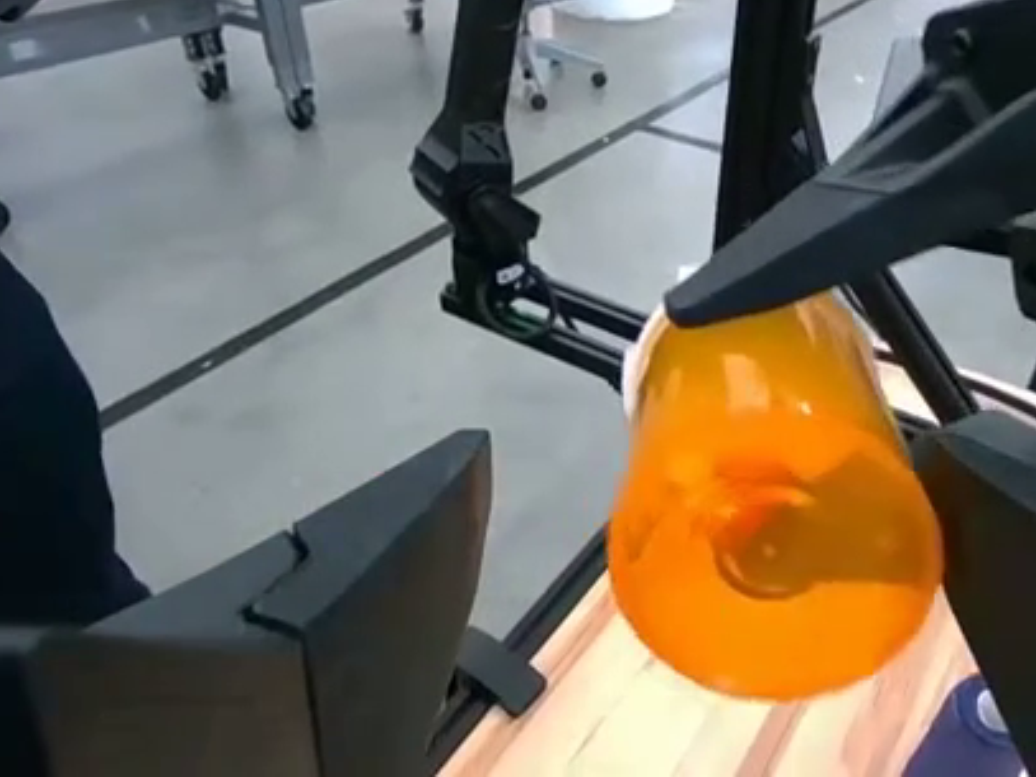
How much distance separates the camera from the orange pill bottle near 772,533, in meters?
around 0.094 m
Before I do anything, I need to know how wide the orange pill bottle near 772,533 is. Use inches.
around 1.4 in
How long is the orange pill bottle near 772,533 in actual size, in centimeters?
around 5.0 cm
